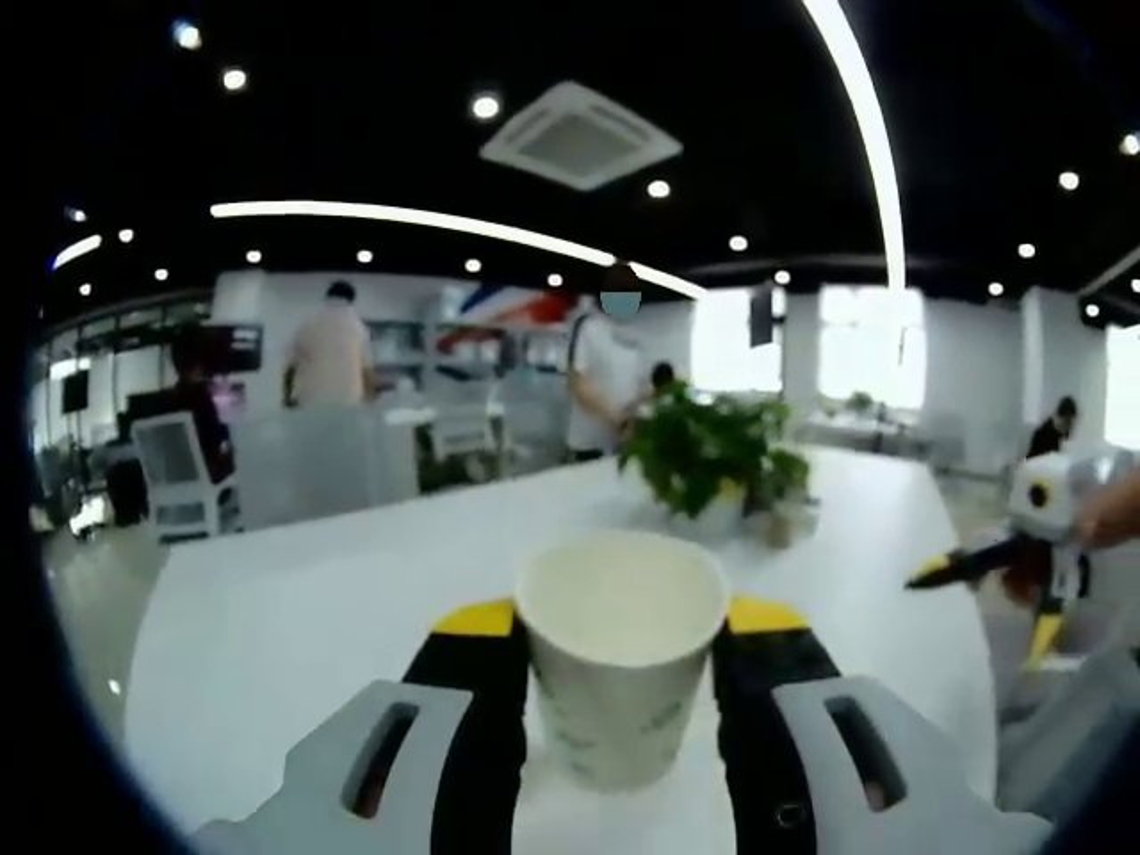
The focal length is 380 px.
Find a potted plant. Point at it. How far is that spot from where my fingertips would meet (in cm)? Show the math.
Where the fingertips would meet: at (600, 584), depth ≈ 12.4 cm
Potted plant: at (709, 458), depth ≈ 62.0 cm
Ahead = object depth - fingertip depth = 62.0 - 12.4 = 49.6 cm
Right of the fingertips ≈ 17.4 cm
Down from the fingertips ≈ -1.6 cm
Total distance = sqrt(ahead^2 + right^2 + down^2) = sqrt(49.6^2 + 17.4^2 + (-1.6)^2) = 52.6 cm
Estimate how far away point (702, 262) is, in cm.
483.6
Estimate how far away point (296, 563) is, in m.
0.481
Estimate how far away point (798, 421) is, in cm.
489.2
